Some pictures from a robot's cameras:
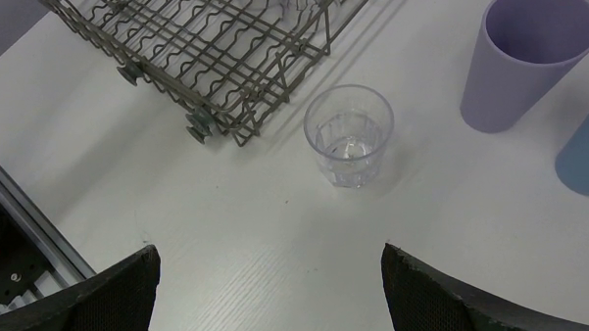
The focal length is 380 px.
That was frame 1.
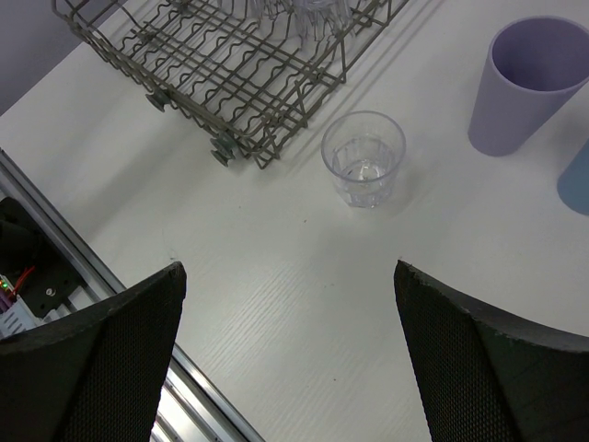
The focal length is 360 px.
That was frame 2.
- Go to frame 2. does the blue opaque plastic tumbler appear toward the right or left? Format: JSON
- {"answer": "right"}
